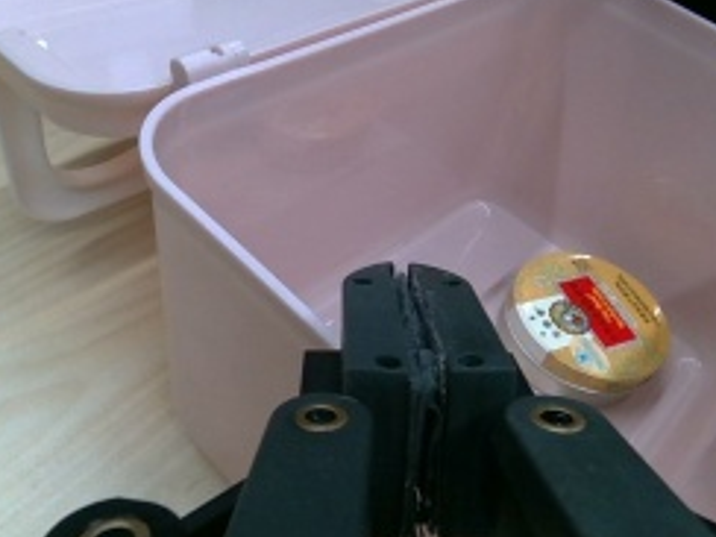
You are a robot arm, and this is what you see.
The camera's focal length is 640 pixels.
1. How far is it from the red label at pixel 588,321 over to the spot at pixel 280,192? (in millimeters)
Somewhere around 142 mm.
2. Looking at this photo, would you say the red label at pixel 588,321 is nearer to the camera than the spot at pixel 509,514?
no
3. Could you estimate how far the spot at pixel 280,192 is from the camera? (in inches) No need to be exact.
8 in, roughly.
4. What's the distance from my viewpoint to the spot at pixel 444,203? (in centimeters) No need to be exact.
32 cm.
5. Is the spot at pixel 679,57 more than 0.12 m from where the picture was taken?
yes
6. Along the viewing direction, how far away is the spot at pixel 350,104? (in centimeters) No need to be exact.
I'd estimate 21 cm.
